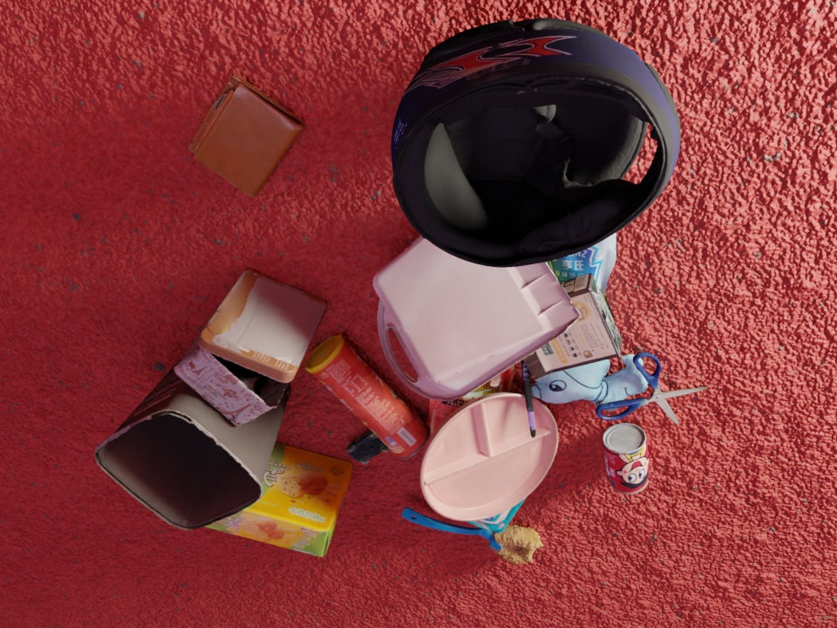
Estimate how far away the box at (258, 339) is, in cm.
111.2
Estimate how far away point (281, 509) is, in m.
1.276
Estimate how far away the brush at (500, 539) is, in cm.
138.4
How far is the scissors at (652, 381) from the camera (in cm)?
116.0
